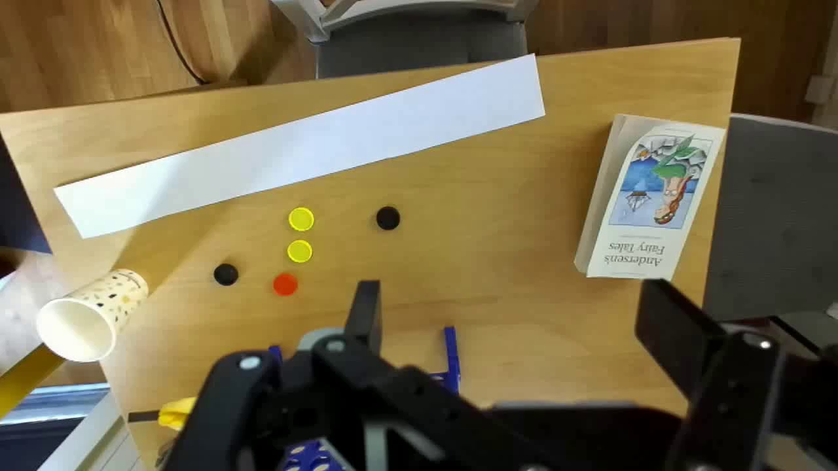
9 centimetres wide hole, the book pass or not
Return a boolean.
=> false
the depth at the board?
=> 66.9 centimetres
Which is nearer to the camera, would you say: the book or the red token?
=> the book
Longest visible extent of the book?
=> 19.6 centimetres
